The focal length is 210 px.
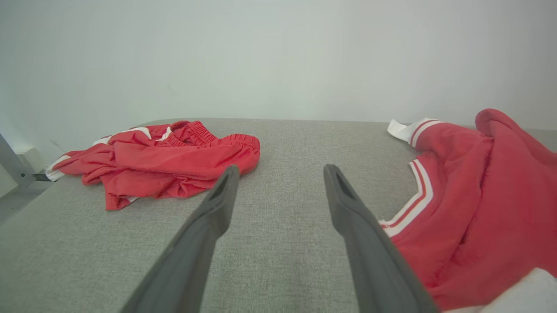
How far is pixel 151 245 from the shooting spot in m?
0.197

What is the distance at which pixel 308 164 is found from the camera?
29.1 centimetres

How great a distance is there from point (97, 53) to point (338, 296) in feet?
2.522

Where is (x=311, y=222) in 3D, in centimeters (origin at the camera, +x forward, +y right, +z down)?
(21.5, 3.3, 5.8)

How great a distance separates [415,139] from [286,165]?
7.94 inches

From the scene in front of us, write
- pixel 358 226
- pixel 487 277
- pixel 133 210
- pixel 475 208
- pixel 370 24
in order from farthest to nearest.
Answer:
pixel 370 24 → pixel 133 210 → pixel 475 208 → pixel 487 277 → pixel 358 226

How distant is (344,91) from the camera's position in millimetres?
582

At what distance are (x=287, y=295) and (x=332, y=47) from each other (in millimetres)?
551

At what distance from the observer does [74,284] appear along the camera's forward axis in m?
0.167

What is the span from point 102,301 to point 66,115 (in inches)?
29.96

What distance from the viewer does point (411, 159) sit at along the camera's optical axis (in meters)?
0.306

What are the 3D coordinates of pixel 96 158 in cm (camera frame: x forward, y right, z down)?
(28.4, -25.2, -1.1)

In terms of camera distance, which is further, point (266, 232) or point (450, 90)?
point (450, 90)

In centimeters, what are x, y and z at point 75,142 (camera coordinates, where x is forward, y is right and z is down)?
(68.5, -68.6, -7.9)

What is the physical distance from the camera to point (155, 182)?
0.233 m

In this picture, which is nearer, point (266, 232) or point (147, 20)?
point (266, 232)

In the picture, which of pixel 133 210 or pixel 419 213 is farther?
pixel 133 210

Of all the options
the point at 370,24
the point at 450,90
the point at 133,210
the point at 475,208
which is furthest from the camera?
the point at 450,90

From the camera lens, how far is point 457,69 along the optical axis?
541mm

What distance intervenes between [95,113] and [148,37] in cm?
30.7

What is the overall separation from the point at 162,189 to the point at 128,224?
0.156 ft

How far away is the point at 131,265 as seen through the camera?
0.598 ft

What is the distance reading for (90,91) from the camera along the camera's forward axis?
1.954 feet
